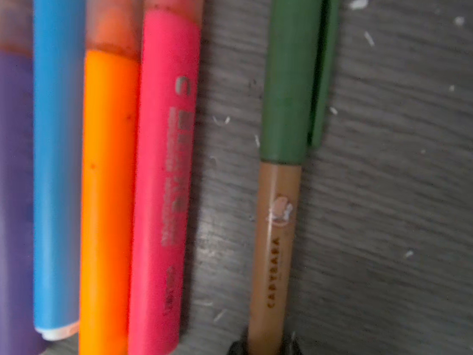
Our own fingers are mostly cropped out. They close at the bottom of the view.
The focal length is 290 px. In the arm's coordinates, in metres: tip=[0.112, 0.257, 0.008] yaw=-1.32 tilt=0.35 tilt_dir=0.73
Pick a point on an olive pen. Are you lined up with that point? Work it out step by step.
Olive pen: pixel (302, 34)
Where the gripper would land: (273, 354)
Error right in the picture ≈ 0.008 m
Error up in the picture ≈ 0.089 m
Picture right, in the arm's axes = (cos(yaw), sin(yaw)) = (cos(-1.32), sin(-1.32)) = (0.248, -0.969)
Picture up, in the arm's axes = (-sin(yaw), cos(yaw)) = (0.969, 0.248)
Move = error right · picture right + error up · picture up = 0.008 · (0.248, -0.969) + 0.089 · (0.969, 0.248) = (0.088, 0.014) m
Goal = tip + move = (0.112, 0.257) + (0.088, 0.014) = (0.200, 0.271) m
Length of the move = √(0.088² + 0.014²) = 0.089 m
Lined up (within 0.02 m)? 0.089 ≥ 0.02, so no
